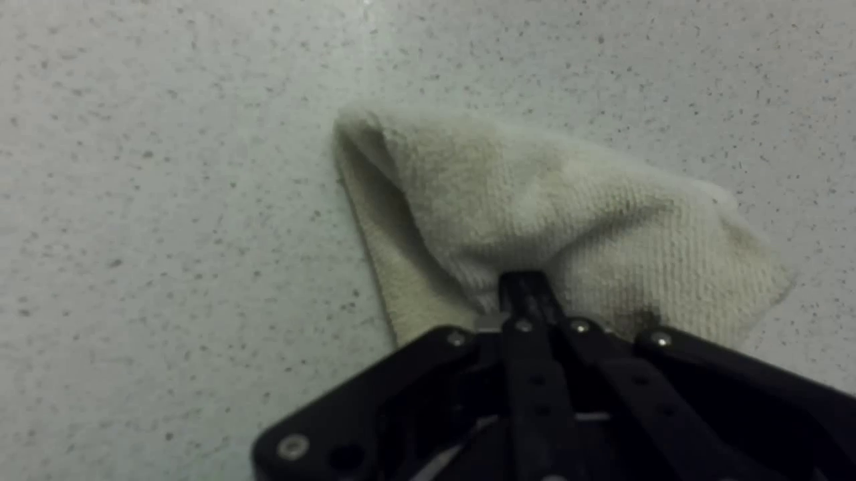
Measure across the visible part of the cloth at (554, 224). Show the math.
Actual size ~ 12.4 cm
Edge pixels: (356, 222), (749, 226)
Size in the image = sqrt((749 - 356)**2 + (226 - 222)**2) = 393 px
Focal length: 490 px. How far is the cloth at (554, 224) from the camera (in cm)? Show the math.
Depth = focal length * actual size / size in the image = 490 * 12.4 / 393 = 15.5 cm
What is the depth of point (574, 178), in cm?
14.6
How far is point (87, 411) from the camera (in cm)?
14.8
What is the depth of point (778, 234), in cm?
20.7
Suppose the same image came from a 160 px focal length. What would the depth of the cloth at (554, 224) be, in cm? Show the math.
Depth = focal length * actual size / size in the image = 160 * 12.4 / 393 = 5.0 cm
